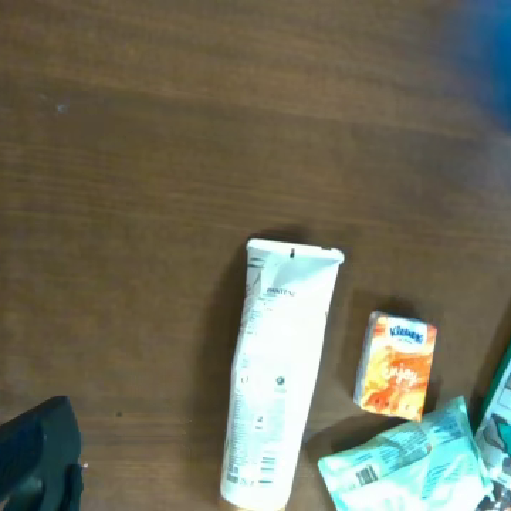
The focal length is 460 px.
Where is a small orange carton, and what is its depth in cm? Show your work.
Pixel: (398, 355)
Endpoints: (385, 415), (405, 318)
Size in the image = sqrt((405 - 385)**2 + (415 - 318)**2) = 99 px
Real size ~ 7.6 cm
Distance = focal length * real size / size in the image = 460 * 7.6 / 99 = 35.3 cm
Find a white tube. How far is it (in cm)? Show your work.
Pixel: (290, 278)
Endpoints: (233, 372), (314, 381)
Size in the image = sqrt((314 - 233)**2 + (381 - 372)**2) = 81 px
Real size ~ 5.9 cm
Distance = focal length * real size / size in the image = 460 * 5.9 / 81 = 33.5 cm
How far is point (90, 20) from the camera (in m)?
0.358
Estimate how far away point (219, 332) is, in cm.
35.9
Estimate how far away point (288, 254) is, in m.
0.354
